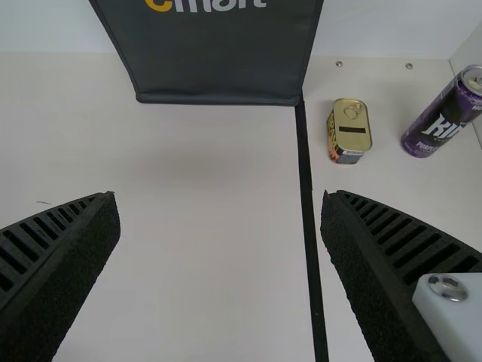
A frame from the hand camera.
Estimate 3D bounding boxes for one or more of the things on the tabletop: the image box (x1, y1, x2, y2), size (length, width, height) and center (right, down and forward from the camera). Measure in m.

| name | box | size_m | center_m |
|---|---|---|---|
| gold tin can | [327, 99, 372, 164] | [0.105, 0.063, 0.049] | [0.174, -0.079, 0.492] |

